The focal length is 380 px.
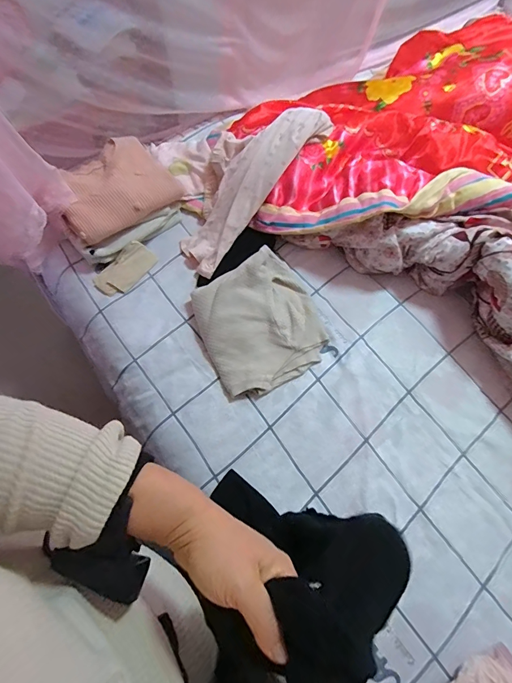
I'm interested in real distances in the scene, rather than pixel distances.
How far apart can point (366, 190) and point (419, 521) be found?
0.689m

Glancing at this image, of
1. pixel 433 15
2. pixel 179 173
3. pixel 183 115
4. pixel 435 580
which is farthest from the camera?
pixel 433 15

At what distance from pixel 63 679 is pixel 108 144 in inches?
40.77

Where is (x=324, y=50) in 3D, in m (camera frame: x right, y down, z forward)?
(0.209, -0.881, 1.100)

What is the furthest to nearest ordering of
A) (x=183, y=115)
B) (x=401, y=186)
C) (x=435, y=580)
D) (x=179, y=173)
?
(x=183, y=115) > (x=179, y=173) > (x=401, y=186) > (x=435, y=580)

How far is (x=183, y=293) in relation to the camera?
90.2cm

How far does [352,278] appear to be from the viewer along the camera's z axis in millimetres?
940

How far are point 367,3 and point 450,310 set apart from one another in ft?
2.936

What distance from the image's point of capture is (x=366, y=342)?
86.5 centimetres

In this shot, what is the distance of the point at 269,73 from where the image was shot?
3.615 ft

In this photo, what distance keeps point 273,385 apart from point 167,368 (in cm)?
24.2

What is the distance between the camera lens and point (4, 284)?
6.366 ft

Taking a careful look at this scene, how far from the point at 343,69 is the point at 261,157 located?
1.999ft

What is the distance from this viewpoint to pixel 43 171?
2.612ft

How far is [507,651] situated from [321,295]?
2.392 feet

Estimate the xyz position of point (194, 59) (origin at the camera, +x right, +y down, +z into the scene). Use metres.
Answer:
(-0.163, -0.748, 0.967)

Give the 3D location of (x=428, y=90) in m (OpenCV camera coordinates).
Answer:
(0.459, -0.666, 0.968)

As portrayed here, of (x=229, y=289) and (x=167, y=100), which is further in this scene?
(x=167, y=100)

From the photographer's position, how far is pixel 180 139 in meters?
1.054

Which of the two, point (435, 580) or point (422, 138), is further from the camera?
point (422, 138)

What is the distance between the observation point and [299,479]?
759 mm

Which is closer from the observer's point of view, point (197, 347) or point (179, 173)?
point (197, 347)
